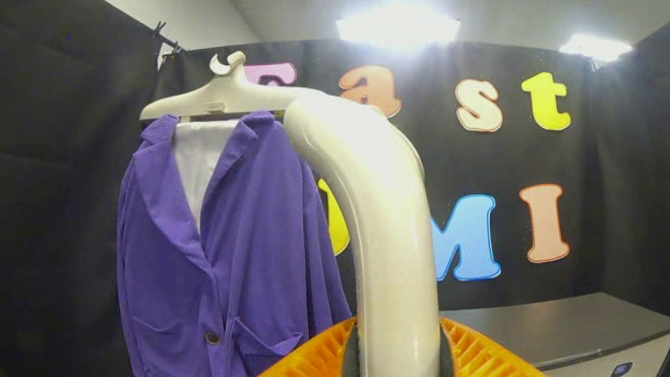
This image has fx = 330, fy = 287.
the purple jacket at column 235, row 253 → point column 248, row 15 length	348.8 cm.
lens-to-white inner shirt at column 199, row 162 distance	51.6 cm.
measured depth of the garment steamer at column 387, row 253	12.0 cm.
the purple jacket at column 235, row 253 distance from lens	44.8 cm.
camera range to point column 308, row 56	118.0 cm.
camera range to point column 460, row 148	104.3 cm.
